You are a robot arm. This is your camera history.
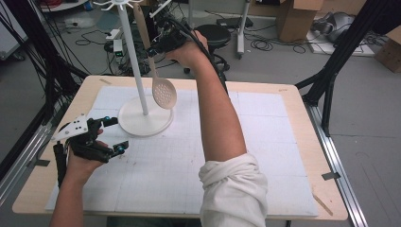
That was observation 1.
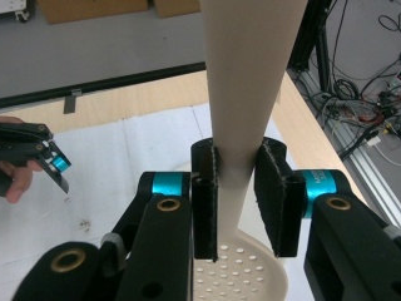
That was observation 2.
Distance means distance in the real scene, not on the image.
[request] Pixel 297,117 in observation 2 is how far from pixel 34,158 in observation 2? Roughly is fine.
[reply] ~42 cm
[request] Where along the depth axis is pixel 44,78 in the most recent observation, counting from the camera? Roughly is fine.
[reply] ~145 cm
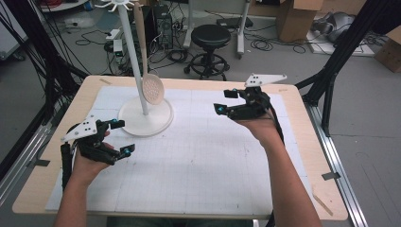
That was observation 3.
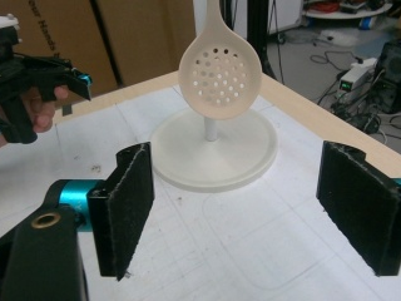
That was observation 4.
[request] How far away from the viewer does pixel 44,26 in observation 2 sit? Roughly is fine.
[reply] ~167 cm
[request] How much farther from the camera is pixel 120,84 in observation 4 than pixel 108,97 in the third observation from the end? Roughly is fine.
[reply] 152 cm
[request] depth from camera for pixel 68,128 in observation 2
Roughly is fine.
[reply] ~50 cm
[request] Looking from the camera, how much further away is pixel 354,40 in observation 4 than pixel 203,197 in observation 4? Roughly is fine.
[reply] ~184 cm
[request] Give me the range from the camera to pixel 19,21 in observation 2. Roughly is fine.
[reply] ~169 cm
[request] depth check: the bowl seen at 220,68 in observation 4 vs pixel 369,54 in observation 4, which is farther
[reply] Pixel 369,54 in observation 4
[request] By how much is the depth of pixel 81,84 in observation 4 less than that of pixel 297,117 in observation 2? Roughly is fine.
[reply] 17 cm
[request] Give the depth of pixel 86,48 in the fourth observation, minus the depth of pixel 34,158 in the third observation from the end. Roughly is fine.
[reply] 154 cm
